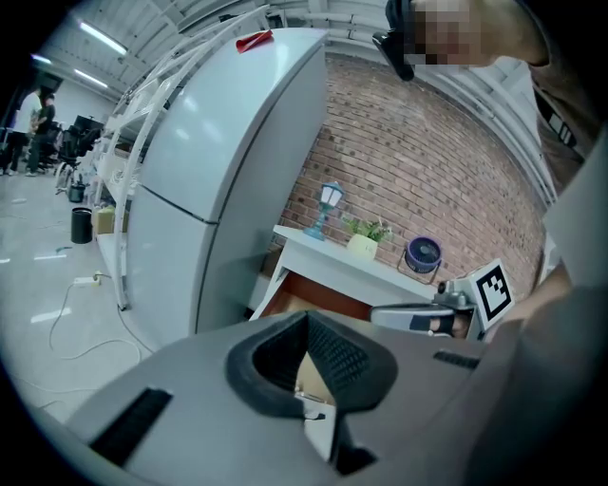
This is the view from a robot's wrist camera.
What depth would a depth sensor at the camera report for the spot at pixel (332, 137)?

approximately 81.6 cm

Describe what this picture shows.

A fisheye view of an indoor workspace shows a tall fridge beside a white table holding a small lamp, a potted plant and a fan in front of a brick wall, with a person close by on the right and people in the background.

what is distance between the spot at pixel (332, 137) and the spot @ (313, 295)

approximately 95.9 cm

Camera distance of the spot at pixel (275, 115)?

approximately 34.7 cm

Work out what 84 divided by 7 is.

12

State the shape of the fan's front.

Round

The spot @ (313, 295) vs the grey fridge @ (219, 181): is the first one nearer the camera?

no

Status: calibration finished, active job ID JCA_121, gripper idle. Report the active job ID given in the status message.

The active job ID is JCA_121.

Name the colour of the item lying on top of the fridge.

Red

